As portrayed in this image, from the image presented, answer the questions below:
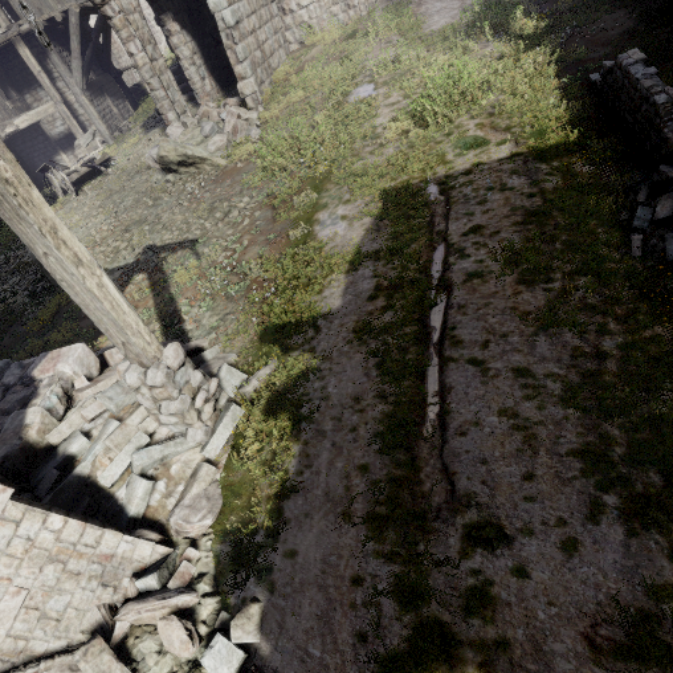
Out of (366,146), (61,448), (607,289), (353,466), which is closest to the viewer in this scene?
(353,466)

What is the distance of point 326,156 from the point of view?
923cm

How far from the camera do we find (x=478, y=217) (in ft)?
20.6

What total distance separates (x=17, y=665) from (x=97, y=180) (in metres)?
17.6

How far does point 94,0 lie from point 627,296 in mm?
15373

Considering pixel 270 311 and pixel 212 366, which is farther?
pixel 270 311

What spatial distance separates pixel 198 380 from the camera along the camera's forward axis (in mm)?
4894

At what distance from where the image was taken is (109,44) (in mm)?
23945

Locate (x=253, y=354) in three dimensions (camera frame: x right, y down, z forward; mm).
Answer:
(-1203, 274, 6035)

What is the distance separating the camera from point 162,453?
15.3 feet

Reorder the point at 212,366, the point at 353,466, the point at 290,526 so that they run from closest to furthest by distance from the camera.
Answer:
the point at 290,526, the point at 353,466, the point at 212,366

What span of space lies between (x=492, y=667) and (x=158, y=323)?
6.74 m

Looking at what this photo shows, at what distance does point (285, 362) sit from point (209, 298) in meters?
2.52

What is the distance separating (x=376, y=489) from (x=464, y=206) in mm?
4563

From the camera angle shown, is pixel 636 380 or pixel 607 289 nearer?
pixel 636 380

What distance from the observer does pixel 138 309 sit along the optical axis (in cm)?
809

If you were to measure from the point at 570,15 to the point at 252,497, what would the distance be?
1189 cm

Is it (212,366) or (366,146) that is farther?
(366,146)

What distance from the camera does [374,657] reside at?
2.99m

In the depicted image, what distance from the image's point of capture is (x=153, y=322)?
754cm

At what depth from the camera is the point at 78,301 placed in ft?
13.2

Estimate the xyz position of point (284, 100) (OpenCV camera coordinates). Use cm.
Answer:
(-157, -685, 1276)

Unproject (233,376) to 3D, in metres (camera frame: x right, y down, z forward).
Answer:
(-1.38, 0.55, 5.56)
